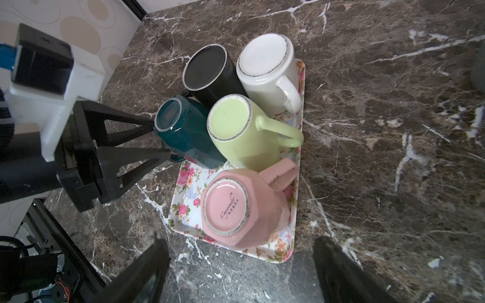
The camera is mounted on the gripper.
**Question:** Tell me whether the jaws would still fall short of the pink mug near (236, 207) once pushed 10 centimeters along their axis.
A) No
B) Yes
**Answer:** A

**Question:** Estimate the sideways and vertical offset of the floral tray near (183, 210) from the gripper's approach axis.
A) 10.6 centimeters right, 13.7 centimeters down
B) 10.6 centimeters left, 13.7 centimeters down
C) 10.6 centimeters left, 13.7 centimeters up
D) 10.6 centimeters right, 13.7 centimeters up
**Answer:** B

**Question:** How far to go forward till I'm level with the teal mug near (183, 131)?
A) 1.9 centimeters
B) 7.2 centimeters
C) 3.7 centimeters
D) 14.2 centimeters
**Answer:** D

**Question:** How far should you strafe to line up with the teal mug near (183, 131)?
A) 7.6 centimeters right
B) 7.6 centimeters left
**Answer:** B

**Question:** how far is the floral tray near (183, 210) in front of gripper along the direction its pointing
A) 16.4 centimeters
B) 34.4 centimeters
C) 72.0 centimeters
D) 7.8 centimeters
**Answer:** A

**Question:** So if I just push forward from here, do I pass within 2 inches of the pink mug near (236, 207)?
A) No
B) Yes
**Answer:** B

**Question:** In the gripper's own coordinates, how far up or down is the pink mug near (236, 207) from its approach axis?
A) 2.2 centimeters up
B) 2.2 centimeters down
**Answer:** B

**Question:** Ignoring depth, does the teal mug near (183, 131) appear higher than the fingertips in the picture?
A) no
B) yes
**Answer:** B

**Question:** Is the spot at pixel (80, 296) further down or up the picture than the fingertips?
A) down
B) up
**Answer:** A

